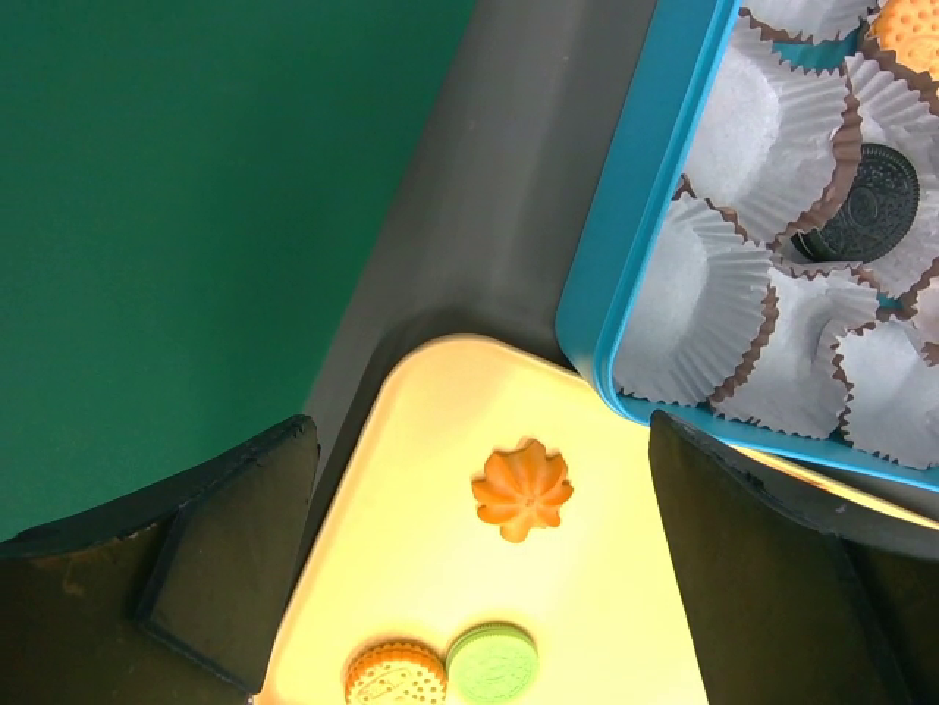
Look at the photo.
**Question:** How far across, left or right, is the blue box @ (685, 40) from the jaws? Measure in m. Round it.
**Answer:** 0.06 metres right

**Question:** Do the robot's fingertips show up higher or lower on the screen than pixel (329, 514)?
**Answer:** higher

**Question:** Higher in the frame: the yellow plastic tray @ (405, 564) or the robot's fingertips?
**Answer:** the robot's fingertips

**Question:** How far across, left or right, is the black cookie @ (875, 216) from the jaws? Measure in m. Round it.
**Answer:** 0.15 metres right

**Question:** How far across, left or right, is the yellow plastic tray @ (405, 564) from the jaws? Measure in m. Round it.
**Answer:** 0.03 metres left

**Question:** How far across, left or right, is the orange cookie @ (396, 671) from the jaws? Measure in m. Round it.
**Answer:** 0.04 metres left

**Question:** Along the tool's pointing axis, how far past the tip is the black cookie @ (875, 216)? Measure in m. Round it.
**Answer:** approximately 0.10 metres

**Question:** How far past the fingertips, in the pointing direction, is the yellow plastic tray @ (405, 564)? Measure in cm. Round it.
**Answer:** approximately 1 centimetre

